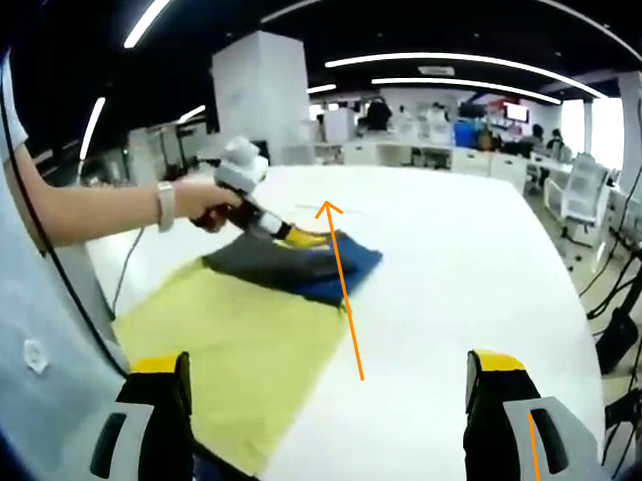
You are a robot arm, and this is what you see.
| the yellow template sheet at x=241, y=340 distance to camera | 11 inches. |
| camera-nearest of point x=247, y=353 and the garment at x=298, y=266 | Point x=247, y=353. |
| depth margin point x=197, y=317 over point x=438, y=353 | 4 inches. |
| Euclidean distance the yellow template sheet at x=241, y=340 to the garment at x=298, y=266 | 7 inches. |
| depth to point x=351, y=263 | 16 inches. |
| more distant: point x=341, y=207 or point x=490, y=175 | Point x=490, y=175. |
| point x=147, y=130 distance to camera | 176 inches. |
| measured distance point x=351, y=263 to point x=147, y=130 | 264 inches. |
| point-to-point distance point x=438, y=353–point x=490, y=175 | 90 inches. |
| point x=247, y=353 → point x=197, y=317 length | 5 inches. |
